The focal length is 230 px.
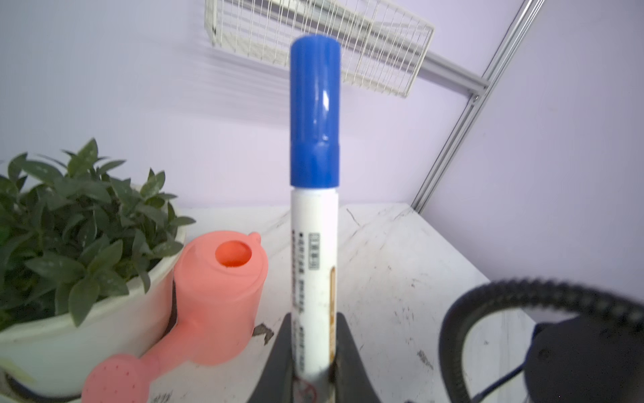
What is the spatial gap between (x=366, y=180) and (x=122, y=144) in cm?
54.2

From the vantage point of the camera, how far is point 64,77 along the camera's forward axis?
303mm

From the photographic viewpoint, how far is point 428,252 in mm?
590

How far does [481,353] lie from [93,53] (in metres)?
0.735

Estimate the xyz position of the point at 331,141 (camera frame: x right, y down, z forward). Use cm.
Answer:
(0.4, -1.4, 6.0)

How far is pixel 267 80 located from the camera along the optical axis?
1.336ft

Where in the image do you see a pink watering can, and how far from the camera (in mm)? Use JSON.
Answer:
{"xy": [220, 289], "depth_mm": 220}

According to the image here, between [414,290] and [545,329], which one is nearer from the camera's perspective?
[545,329]

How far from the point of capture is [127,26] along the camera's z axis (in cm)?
30.2

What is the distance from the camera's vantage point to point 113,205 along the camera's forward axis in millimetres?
182

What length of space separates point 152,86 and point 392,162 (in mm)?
567

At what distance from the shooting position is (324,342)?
67mm

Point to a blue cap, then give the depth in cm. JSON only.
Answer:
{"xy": [316, 111], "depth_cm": 5.8}

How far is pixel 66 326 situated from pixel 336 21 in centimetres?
46.6

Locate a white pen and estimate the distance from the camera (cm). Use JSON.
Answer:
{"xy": [314, 261], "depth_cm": 6.3}

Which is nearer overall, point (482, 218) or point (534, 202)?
point (534, 202)

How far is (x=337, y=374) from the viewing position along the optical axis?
0.066 meters

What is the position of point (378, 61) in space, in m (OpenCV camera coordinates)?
(0.123, -0.251, 0.444)

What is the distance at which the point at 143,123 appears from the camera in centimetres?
36.4

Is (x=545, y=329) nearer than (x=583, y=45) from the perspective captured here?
Yes
